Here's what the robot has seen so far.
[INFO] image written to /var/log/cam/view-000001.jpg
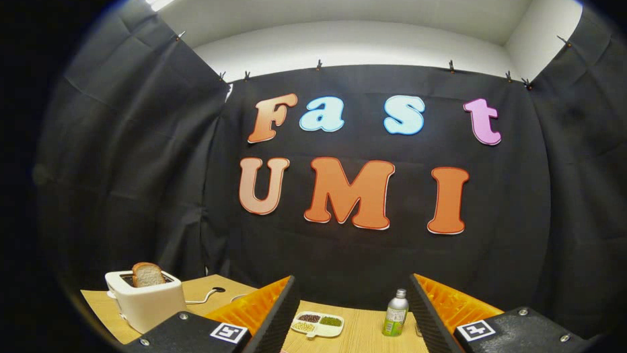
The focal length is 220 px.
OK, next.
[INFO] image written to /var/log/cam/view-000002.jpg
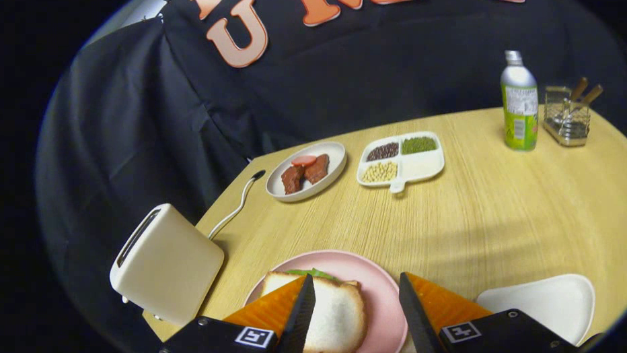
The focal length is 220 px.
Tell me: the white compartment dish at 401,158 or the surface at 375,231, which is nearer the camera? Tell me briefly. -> Looks like the surface at 375,231.
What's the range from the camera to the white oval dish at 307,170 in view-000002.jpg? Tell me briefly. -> Roughly 50.5cm.
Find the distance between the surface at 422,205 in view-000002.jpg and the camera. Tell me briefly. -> 28.0cm from the camera.
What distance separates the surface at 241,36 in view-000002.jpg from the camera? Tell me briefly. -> Estimated at 63.8cm.
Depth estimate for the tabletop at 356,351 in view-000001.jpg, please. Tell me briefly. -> About 38.9cm.
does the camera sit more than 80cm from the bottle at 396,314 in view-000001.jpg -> No.
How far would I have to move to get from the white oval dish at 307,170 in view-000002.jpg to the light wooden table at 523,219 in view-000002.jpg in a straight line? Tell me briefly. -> Looks like 43.2cm.
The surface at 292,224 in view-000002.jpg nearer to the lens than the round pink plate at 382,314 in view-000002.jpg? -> No.
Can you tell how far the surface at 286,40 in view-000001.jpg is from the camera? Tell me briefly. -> Somewhere near 177.8cm.
